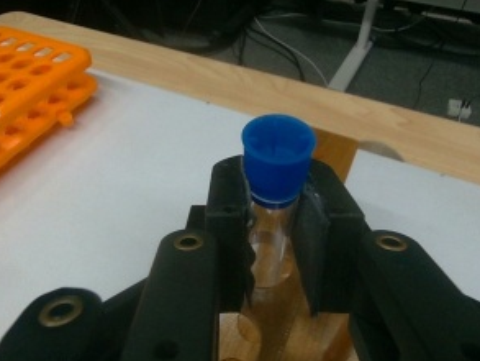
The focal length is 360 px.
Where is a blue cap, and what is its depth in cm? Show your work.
Pixel: (279, 140)
Edges: (243, 160), (310, 160)
Span in pixels = 310 − 243 = 67 px
True span ≈ 1.3 cm
Depth = focal length × true span / span in pixels = 360 × 1.3 / 67 = 7.0 cm
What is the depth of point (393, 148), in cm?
30.9
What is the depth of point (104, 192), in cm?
25.8
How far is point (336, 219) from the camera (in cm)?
7.1
